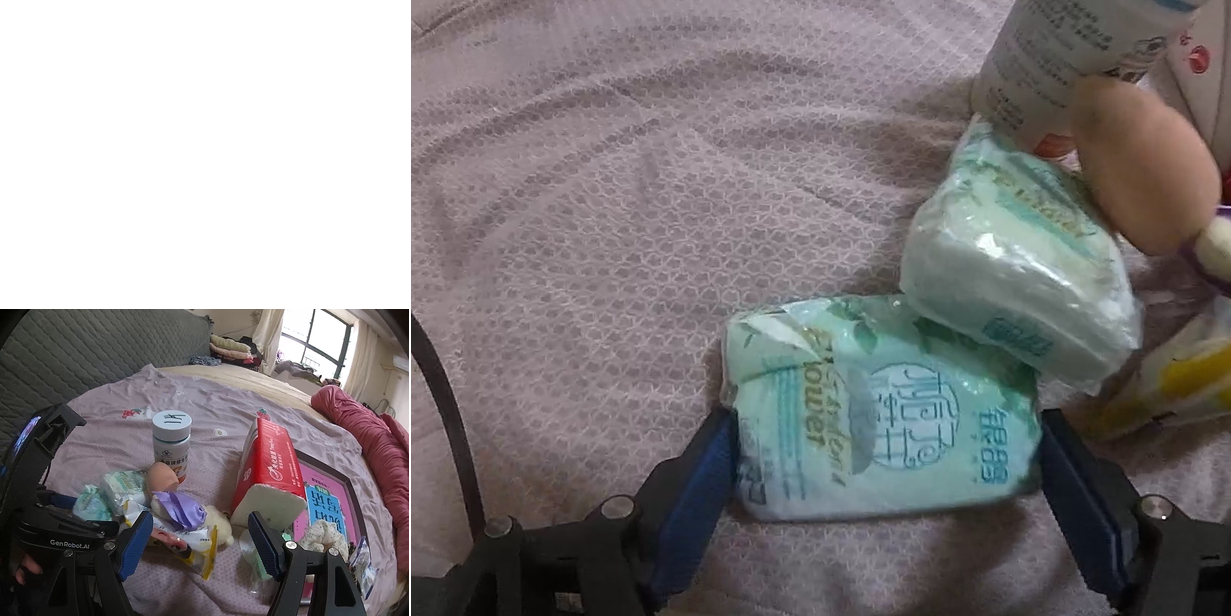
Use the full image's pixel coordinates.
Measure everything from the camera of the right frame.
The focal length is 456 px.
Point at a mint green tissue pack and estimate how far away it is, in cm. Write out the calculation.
Pixel: (881, 410)
Edges: (871, 295), (889, 517)
Span in the image = sqrt((889 - 871)^2 + (517 - 295)^2) = 223 px
Real span: about 5.2 cm
Distance from the camera = focal length * real span / span in the image = 456 * 5.2 / 223 = 10.6 cm
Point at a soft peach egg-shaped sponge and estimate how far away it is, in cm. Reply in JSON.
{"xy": [1140, 166], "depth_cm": 10.4}
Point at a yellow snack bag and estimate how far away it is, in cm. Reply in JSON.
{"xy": [1207, 374], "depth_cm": 8.6}
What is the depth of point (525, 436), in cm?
9.3
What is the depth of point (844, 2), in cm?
16.1
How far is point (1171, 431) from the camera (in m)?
0.131
